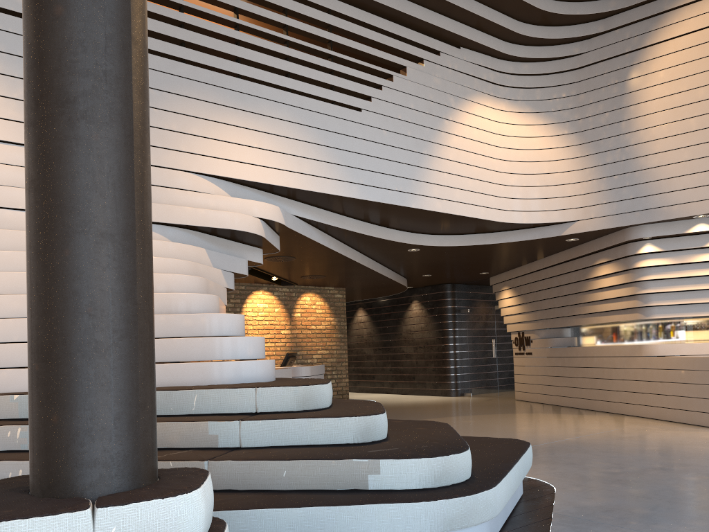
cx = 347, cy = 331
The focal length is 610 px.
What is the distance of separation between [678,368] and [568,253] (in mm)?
2714

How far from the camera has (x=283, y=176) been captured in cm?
644

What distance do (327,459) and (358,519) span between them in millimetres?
386

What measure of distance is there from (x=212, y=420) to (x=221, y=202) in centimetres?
298

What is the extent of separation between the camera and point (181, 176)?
18.9ft

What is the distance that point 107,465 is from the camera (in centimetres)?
179

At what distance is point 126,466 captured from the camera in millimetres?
1826

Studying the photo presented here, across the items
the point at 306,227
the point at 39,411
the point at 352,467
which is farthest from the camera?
the point at 306,227

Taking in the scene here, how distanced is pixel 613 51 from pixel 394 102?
11.0 ft

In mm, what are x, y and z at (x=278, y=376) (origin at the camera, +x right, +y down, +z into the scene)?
(-981, 633, 8711)

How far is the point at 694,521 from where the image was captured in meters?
3.73

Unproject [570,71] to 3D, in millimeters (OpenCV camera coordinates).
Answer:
(3201, -3750, 8771)

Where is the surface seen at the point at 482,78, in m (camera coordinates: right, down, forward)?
(1.89, -3.53, 8.51)

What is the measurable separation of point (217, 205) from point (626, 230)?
5.72 m

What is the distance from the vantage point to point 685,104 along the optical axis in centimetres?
783

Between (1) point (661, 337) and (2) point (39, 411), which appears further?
(1) point (661, 337)

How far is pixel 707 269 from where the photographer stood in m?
8.23

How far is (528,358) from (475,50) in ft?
20.4

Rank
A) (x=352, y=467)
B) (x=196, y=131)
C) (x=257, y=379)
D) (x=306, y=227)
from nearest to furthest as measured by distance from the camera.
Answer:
(x=352, y=467) < (x=257, y=379) < (x=196, y=131) < (x=306, y=227)

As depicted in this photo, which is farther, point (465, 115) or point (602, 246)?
point (602, 246)

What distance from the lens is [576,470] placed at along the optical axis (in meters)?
5.40

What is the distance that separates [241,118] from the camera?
243 inches
